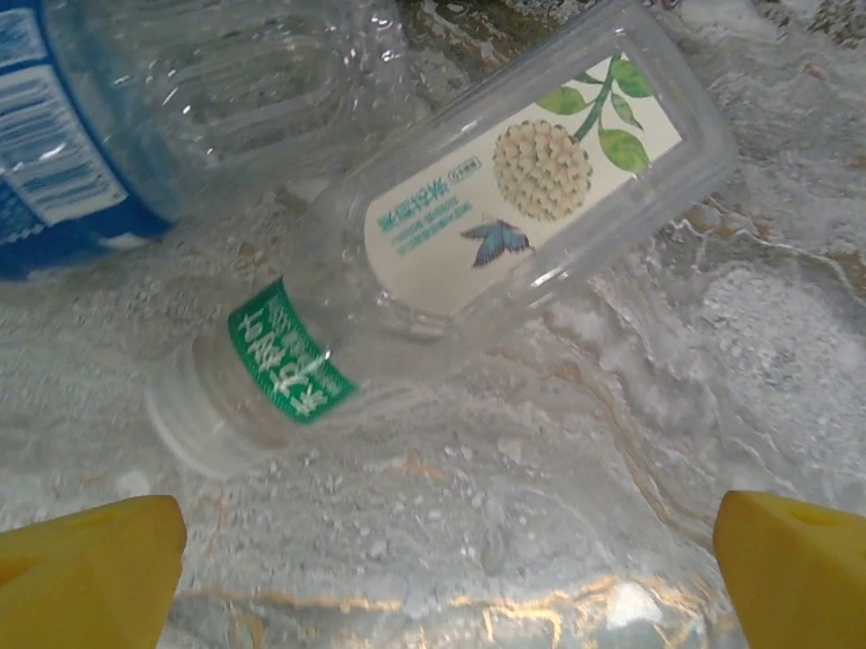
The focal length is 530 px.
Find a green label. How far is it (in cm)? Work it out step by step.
Location: (284, 358)
Opposite edges: (248, 302), (325, 413)
Size in pixels = √((325 − 248)² + (413 − 302)²) = 135 px
True size ≈ 3.6 cm
Distance = focal length × true size / size in pixels = 530 × 3.6 / 135 = 14.1 cm
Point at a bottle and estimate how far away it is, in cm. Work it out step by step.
Location: (506, 196)
Opposite edges: (157, 431), (692, 75)
Size in pixels = √((692 − 157)² + (431 − 75)²) = 643 px
True size ≈ 15.9 cm
Distance = focal length × true size / size in pixels = 530 × 15.9 / 643 = 13.1 cm
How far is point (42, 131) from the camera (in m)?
0.109
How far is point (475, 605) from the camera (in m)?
0.187
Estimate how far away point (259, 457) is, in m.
0.149
